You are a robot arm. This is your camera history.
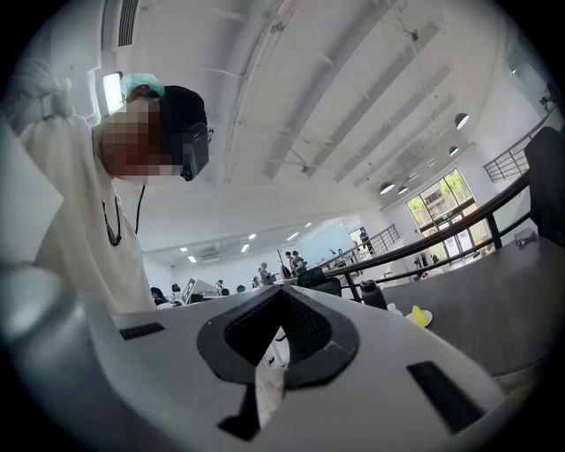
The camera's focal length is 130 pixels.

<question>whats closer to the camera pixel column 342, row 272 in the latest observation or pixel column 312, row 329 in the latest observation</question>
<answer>Pixel column 312, row 329 in the latest observation</answer>
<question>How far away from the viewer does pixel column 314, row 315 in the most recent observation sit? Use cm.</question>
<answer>7.1 cm</answer>
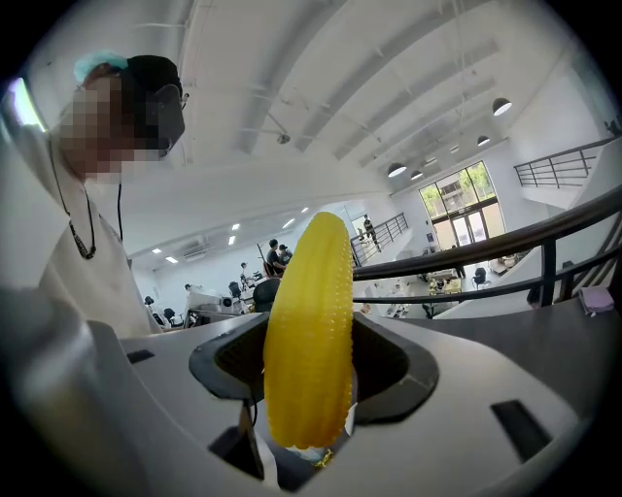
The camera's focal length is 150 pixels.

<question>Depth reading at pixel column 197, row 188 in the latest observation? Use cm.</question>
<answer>181.6 cm</answer>
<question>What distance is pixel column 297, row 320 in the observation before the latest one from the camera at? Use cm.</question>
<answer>8.5 cm</answer>
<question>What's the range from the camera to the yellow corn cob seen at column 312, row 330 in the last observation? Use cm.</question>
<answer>6.8 cm</answer>
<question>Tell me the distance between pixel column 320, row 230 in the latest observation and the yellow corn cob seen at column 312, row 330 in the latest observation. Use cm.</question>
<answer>6.4 cm</answer>
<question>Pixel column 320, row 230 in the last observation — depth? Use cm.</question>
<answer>10.2 cm</answer>
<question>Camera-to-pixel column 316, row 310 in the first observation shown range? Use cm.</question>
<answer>7.1 cm</answer>
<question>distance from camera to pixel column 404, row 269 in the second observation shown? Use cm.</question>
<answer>63.6 cm</answer>
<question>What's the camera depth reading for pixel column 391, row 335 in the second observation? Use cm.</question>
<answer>5.8 cm</answer>
